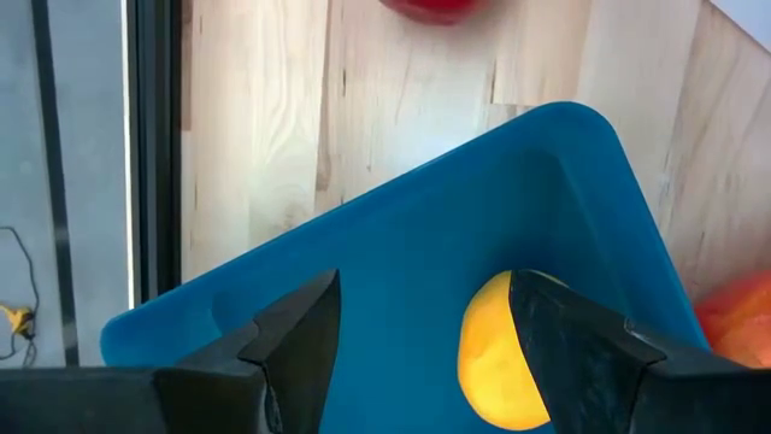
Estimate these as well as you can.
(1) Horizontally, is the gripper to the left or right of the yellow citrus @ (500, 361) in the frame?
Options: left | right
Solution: left
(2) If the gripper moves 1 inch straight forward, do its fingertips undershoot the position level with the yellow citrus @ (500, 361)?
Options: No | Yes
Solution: Yes
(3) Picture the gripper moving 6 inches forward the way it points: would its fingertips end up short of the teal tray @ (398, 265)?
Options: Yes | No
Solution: No
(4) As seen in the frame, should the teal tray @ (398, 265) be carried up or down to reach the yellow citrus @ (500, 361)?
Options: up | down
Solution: down
